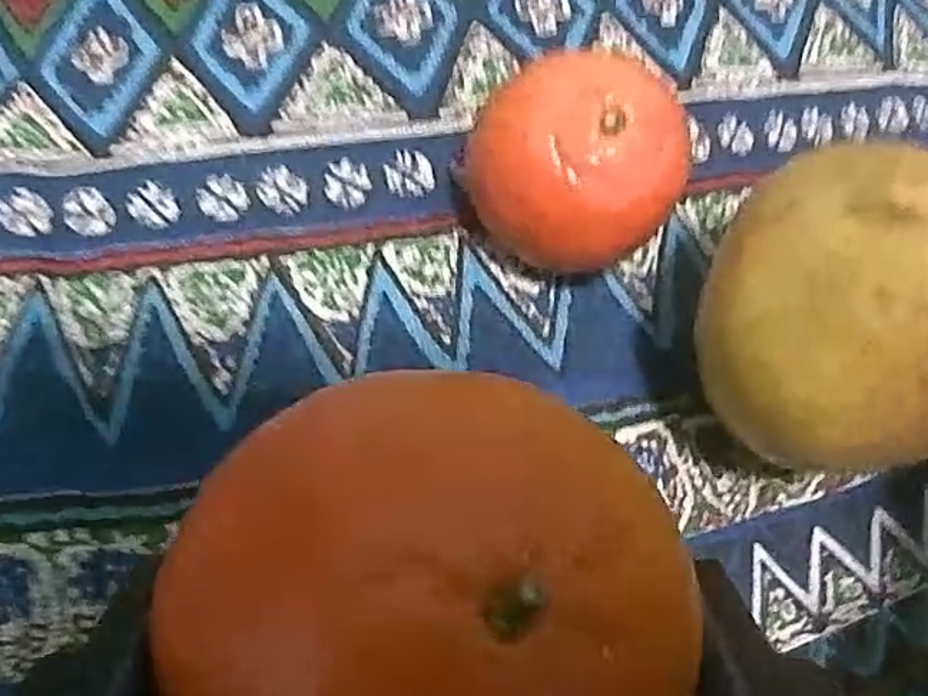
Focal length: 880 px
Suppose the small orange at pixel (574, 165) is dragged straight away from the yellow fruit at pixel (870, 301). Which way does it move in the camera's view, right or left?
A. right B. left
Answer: B
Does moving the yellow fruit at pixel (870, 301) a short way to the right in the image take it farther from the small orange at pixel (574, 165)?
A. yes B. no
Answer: A
